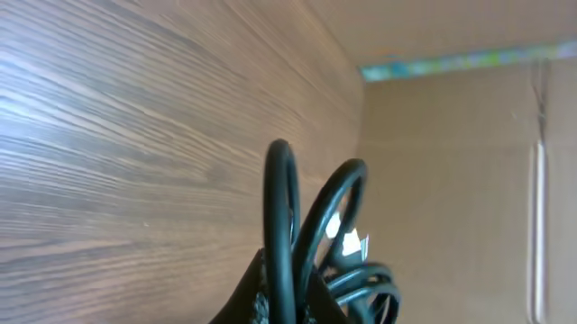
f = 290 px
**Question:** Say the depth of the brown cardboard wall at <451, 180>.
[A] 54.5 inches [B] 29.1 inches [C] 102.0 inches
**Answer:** B

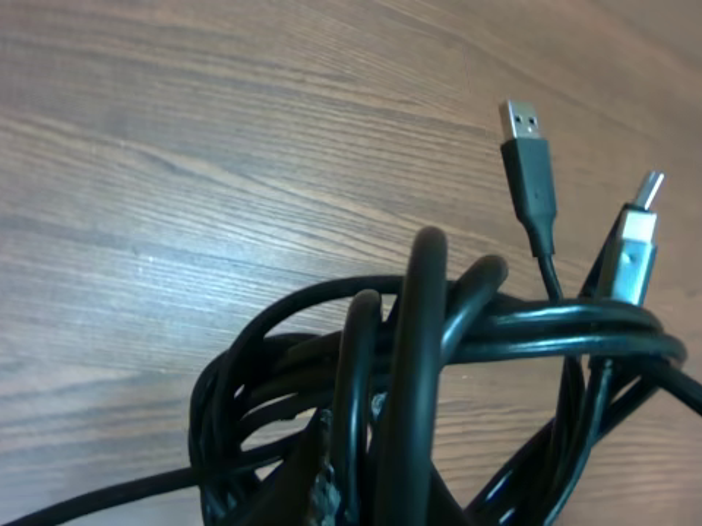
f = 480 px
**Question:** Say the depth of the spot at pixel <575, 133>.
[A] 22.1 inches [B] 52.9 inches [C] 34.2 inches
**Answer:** A

